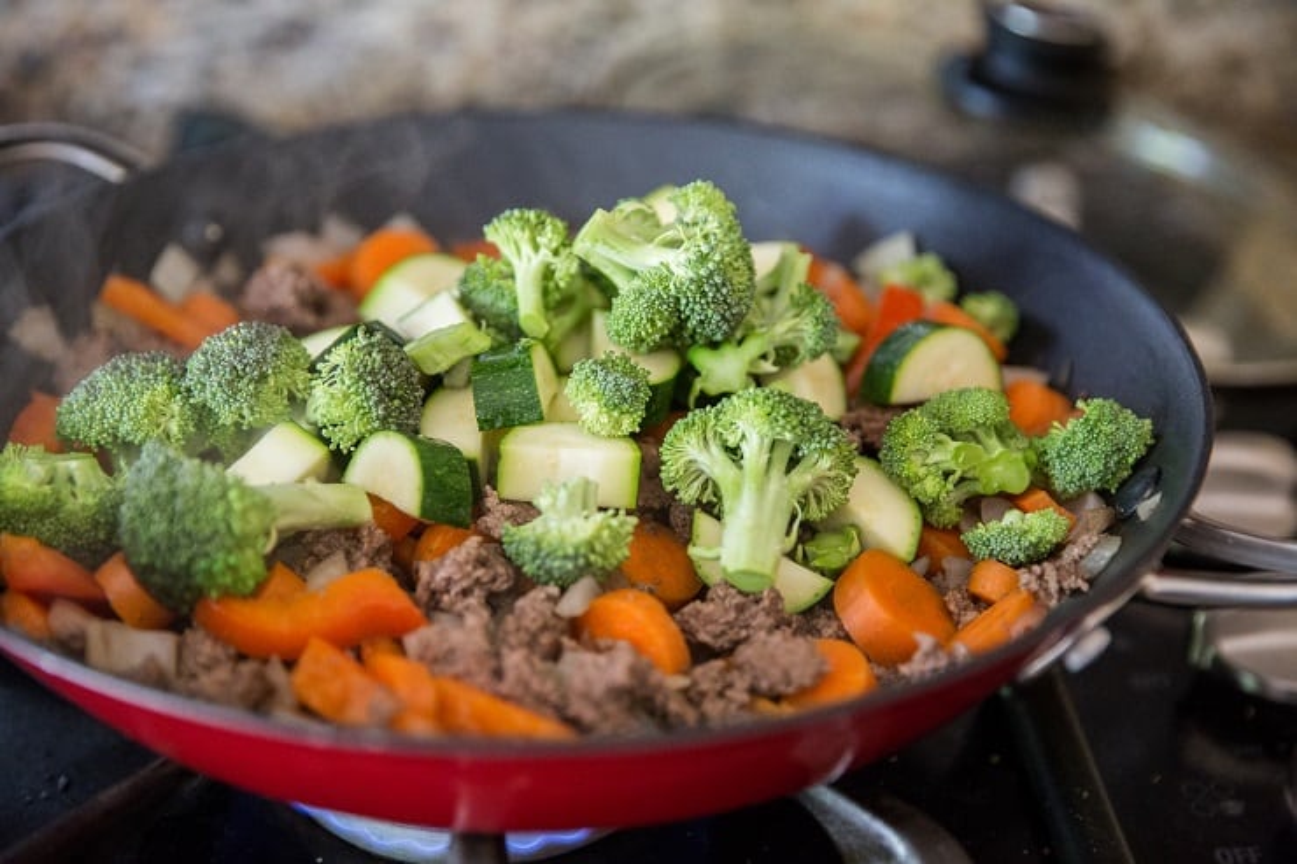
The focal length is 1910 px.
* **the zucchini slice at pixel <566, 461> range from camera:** 488 millimeters
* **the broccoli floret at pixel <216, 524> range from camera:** 443 millimeters
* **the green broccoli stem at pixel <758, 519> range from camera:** 478 millimeters
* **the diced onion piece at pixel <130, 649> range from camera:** 444 millimeters
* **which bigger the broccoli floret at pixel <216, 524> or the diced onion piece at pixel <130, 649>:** the broccoli floret
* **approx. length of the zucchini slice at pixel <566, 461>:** 36 millimeters
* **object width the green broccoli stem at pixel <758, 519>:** 18 millimeters
